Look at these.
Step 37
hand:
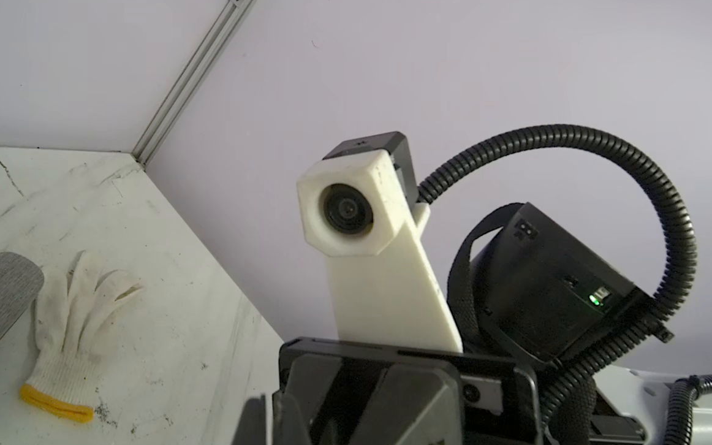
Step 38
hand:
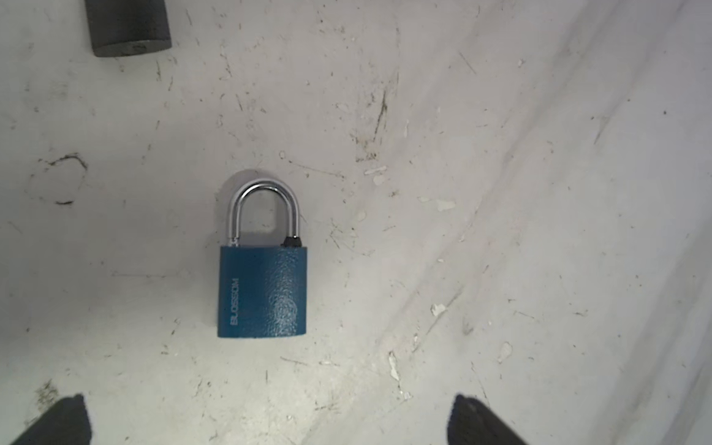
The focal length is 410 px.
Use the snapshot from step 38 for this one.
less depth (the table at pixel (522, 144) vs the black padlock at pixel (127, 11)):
The black padlock
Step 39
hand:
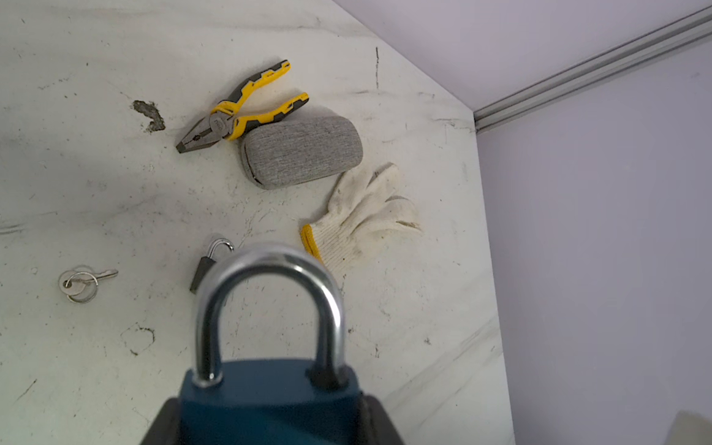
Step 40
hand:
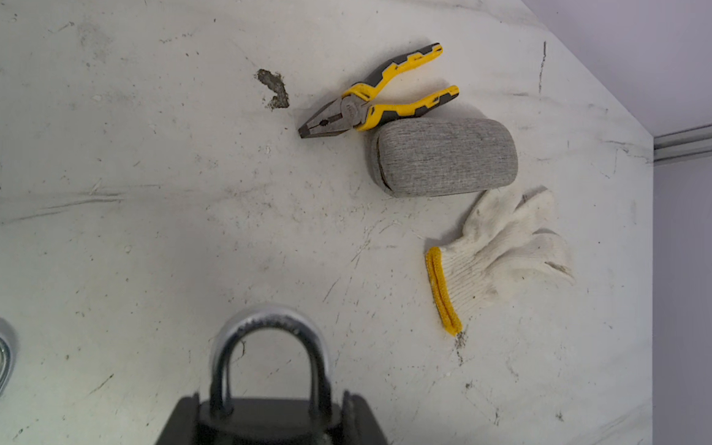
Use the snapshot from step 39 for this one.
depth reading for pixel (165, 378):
0.291 m
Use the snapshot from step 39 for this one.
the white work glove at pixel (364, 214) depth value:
0.489 m
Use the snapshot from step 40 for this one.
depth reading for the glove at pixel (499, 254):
0.414 m
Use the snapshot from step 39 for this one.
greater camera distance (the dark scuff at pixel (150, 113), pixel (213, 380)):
The dark scuff at pixel (150, 113)
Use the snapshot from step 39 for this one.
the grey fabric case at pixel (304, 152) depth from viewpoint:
0.401 m
